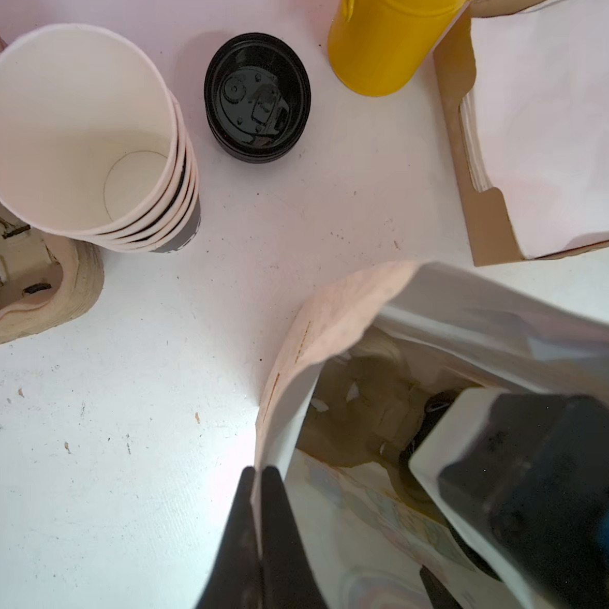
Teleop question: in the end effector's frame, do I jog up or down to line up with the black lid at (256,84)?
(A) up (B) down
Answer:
(A) up
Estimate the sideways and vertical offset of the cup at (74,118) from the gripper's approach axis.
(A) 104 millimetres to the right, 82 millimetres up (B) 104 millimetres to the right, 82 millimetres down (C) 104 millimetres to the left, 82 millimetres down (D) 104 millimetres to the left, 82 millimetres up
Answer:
(D) 104 millimetres to the left, 82 millimetres up
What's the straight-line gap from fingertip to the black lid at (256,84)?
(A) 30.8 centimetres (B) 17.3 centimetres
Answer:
(A) 30.8 centimetres
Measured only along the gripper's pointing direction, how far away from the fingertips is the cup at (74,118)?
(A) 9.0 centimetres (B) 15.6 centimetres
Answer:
(B) 15.6 centimetres
